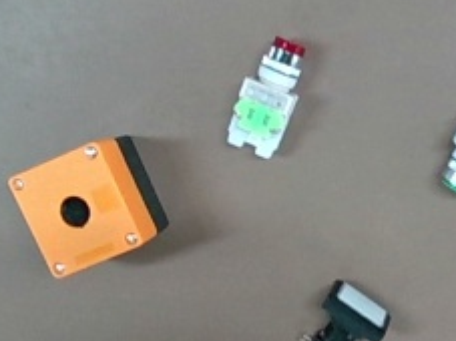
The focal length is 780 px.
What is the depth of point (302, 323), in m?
0.598
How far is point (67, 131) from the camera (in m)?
0.583
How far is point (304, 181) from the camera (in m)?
0.576
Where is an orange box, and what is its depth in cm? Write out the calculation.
Pixel: (87, 203)
Edge pixels: (33, 230), (149, 179)
Apparent size = sqrt((149 - 33)^2 + (230 - 179)^2) = 127 px
Physical size ≈ 8.7 cm
Distance from the camera = focal length * physical size / apparent size = 780 * 8.7 / 127 = 53.4 cm
